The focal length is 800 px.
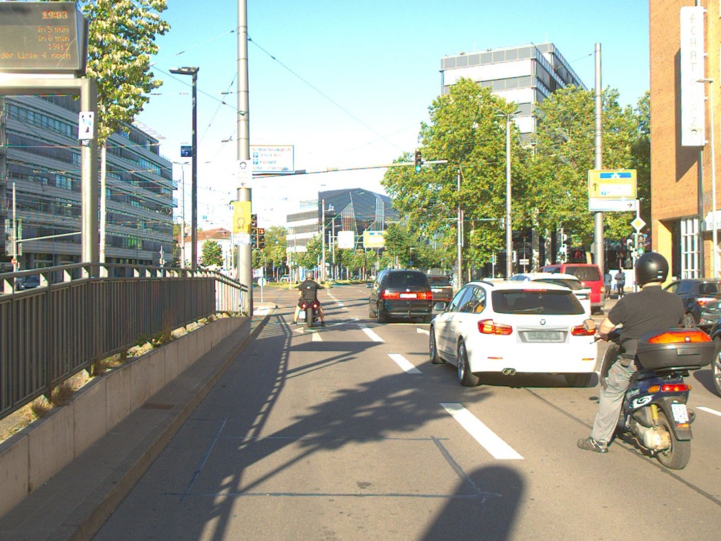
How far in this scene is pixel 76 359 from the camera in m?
6.28

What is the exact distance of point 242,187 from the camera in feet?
88.8

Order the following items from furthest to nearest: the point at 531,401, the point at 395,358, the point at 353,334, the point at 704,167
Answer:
the point at 704,167 > the point at 353,334 > the point at 395,358 > the point at 531,401

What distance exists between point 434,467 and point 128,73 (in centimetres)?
782

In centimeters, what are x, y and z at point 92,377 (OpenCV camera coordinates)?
(-231, 88, 679)

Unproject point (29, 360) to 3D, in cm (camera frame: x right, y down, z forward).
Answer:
(-223, 58, 528)

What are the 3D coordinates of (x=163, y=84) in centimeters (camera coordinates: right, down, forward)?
(-304, -273, 1222)

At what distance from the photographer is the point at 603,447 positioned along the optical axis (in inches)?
280

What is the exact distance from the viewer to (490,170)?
79609 millimetres

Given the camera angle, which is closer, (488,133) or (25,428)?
(25,428)

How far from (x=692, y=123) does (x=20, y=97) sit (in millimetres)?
33166

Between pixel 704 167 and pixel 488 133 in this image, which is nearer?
pixel 704 167

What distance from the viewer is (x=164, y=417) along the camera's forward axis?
790 centimetres

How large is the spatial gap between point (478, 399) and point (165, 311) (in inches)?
167

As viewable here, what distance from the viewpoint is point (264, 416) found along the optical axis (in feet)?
29.0

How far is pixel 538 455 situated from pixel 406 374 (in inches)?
218

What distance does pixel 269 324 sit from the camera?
24.5 metres

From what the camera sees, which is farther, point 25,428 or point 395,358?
point 395,358

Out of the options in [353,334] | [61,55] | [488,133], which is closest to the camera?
[61,55]

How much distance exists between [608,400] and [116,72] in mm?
8275

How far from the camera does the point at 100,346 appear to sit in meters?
7.15

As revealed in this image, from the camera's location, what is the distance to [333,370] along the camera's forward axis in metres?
13.3

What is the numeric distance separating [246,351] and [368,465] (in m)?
9.79
